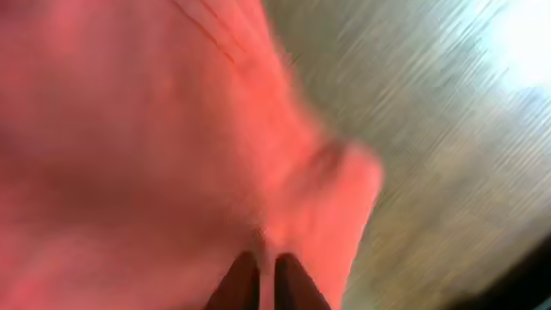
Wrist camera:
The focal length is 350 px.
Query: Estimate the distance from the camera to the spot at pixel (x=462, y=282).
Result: 21.6 cm
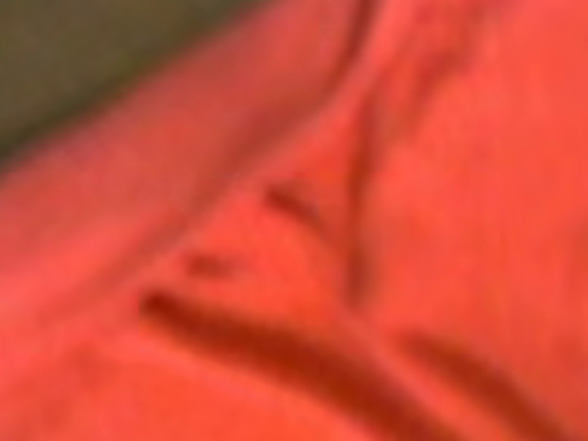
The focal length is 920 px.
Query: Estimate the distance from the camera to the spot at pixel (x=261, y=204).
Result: 22.4 cm
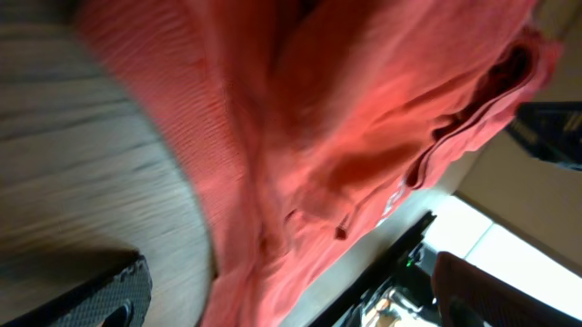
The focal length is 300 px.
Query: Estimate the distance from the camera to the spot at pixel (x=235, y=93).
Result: 8.7 cm
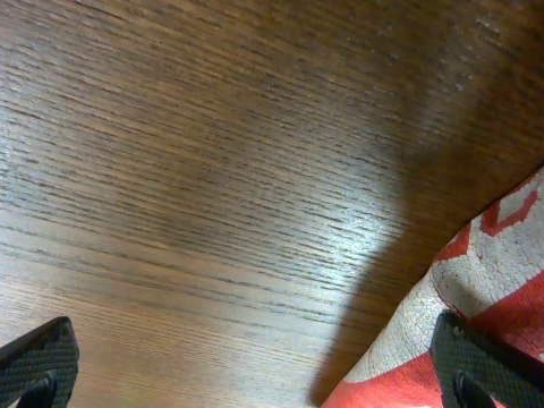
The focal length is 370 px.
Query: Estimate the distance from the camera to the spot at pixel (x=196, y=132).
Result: 8.6 cm
